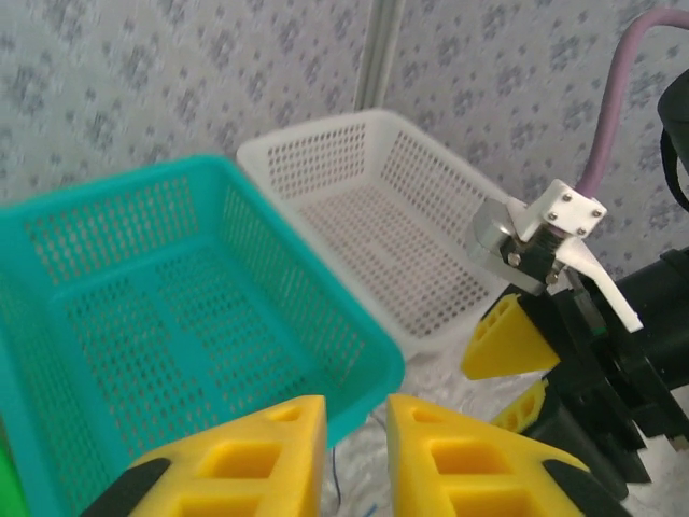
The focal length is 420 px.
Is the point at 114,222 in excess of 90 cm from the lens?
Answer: Nope
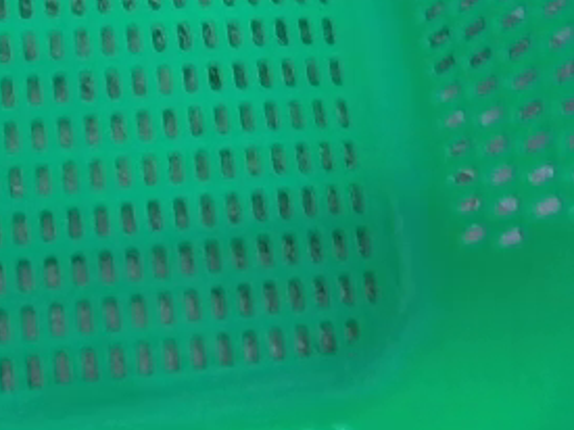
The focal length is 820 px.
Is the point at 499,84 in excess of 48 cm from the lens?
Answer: Nope
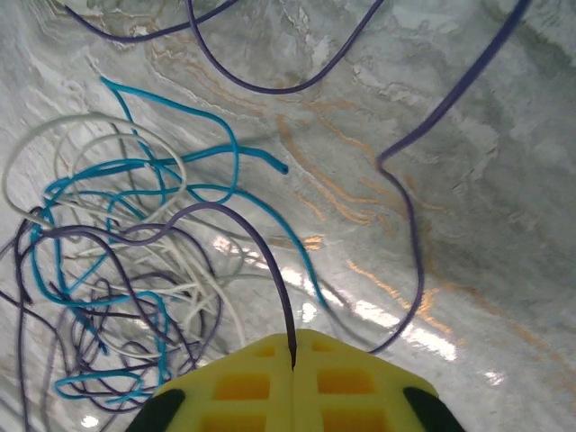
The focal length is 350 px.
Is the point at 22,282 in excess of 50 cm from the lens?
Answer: Nope
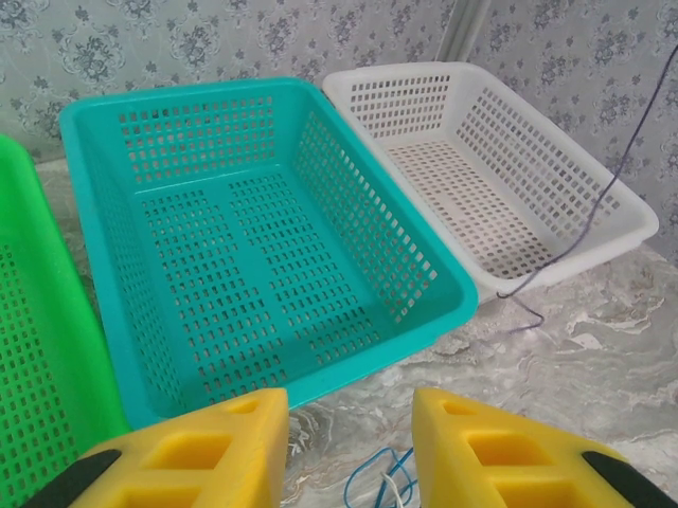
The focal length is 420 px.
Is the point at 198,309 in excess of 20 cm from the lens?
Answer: Yep
